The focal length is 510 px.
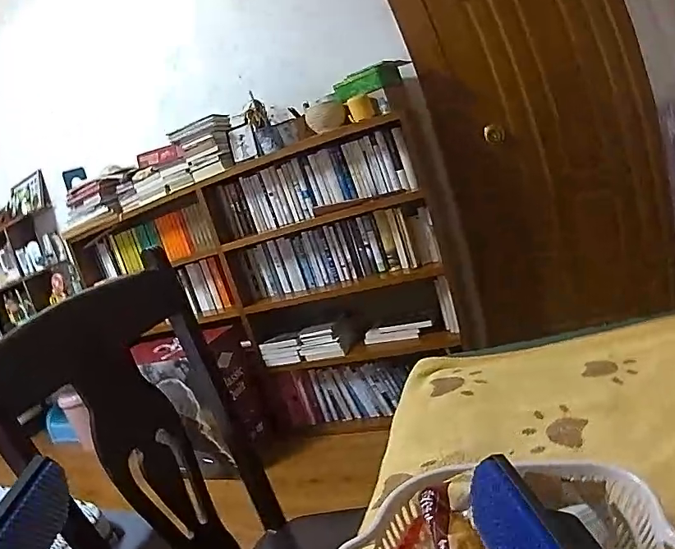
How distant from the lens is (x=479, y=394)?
1.569 ft

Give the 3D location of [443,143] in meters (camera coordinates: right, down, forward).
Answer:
(0.383, -0.464, 1.733)

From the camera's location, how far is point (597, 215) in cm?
163.1

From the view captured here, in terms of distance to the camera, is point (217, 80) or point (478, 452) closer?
point (478, 452)

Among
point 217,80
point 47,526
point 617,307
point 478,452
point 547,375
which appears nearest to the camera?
point 47,526

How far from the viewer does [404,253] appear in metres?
1.707

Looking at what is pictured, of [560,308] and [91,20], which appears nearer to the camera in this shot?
[560,308]

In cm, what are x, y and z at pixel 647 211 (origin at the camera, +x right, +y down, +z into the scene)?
(111.6, -24.4, 155.9)

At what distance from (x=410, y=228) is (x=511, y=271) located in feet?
1.444

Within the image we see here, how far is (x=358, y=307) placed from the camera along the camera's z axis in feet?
6.431

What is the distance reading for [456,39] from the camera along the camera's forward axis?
1608mm

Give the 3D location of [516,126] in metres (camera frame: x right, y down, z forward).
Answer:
(0.630, -0.518, 1.639)

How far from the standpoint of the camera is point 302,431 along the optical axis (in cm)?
202.0

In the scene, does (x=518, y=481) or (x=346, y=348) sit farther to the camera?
(x=346, y=348)

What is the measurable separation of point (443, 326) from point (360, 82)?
876mm

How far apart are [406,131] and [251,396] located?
113.0 cm

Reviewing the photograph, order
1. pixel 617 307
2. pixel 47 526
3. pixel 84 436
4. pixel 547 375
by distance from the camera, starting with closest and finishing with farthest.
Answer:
pixel 47 526 < pixel 547 375 < pixel 617 307 < pixel 84 436

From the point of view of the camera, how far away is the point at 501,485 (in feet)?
0.317

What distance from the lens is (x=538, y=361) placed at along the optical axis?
514 millimetres

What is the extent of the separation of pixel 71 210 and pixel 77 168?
27.6 cm

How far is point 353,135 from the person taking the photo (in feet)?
5.446

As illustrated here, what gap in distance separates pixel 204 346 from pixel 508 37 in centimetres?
146.2

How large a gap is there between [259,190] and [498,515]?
1.792 metres
